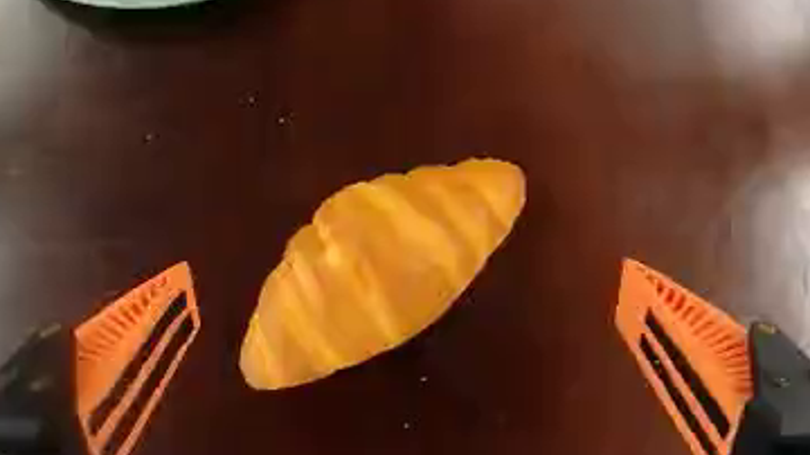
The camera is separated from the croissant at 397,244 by 20.8 cm.
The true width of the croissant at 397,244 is 6.3 cm.
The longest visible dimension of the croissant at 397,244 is 12.6 cm.
